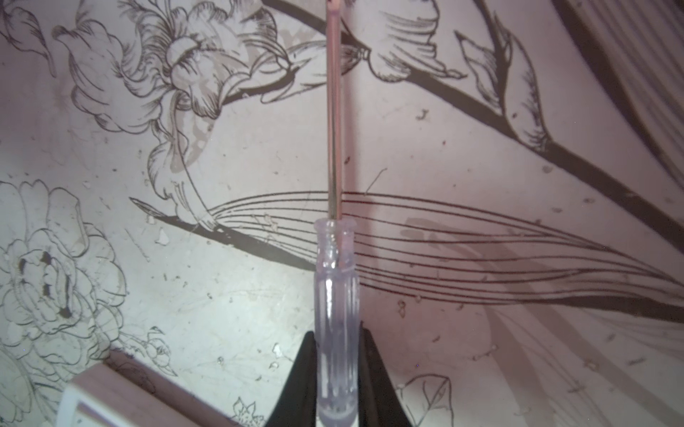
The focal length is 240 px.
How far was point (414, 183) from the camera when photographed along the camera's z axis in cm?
8.9

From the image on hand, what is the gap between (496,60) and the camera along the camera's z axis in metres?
0.08

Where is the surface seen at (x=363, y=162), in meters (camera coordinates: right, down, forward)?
(0.010, -0.016, 0.092)

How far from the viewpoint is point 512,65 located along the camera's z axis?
0.260 ft

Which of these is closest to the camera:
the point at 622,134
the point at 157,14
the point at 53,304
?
the point at 622,134

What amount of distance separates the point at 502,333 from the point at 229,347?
0.372 ft

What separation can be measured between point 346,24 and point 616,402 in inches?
6.14

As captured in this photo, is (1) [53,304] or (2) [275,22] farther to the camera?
(1) [53,304]

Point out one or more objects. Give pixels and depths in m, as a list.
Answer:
- screwdriver [335, 281]: 0.087 m

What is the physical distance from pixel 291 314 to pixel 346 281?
3.3 centimetres

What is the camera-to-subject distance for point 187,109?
104mm

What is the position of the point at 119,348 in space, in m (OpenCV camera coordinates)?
(-0.111, 0.068, 0.124)

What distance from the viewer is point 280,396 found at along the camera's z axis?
0.212ft

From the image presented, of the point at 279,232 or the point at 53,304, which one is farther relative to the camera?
the point at 53,304

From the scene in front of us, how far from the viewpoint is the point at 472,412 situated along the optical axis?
0.09 m

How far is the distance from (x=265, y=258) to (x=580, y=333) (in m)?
0.12

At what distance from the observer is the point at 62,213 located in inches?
4.84

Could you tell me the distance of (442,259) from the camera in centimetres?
8.9
